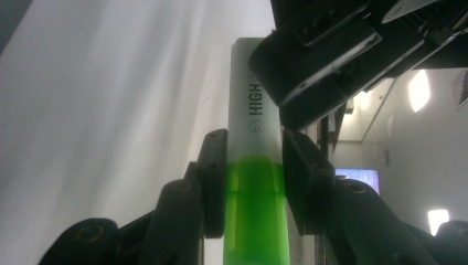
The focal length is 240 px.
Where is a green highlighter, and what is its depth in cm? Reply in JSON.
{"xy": [255, 233], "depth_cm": 7.0}
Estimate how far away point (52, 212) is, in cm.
8.5
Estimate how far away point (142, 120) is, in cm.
12.9
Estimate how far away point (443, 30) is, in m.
0.119
